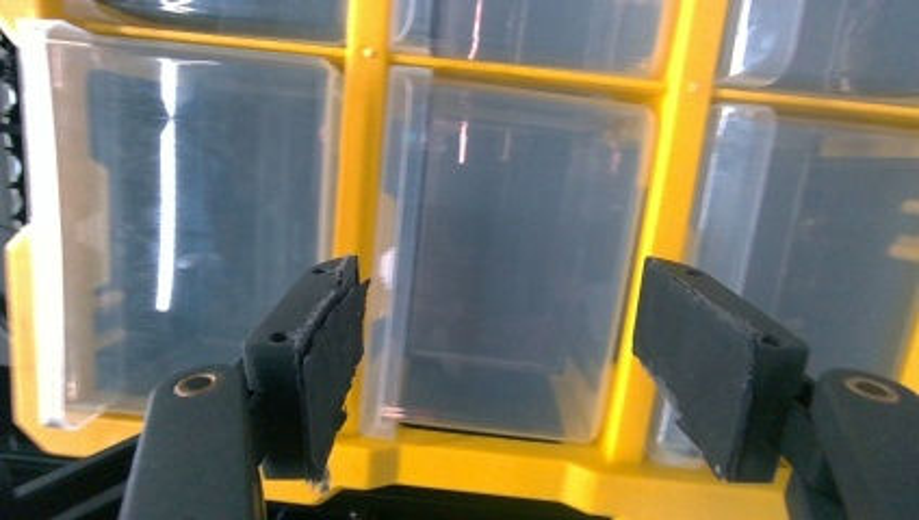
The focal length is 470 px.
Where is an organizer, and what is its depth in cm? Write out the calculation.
Location: (180, 135)
Opposite edges: (31, 224), (330, 224)
Span in the image = 330 - 31 = 299 px
True span ≈ 8.8 cm
Depth = focal length * true span / span in the image = 470 * 8.8 / 299 = 13.8 cm
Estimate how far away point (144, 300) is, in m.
0.15
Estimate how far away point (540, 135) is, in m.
0.14
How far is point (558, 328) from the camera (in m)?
0.15
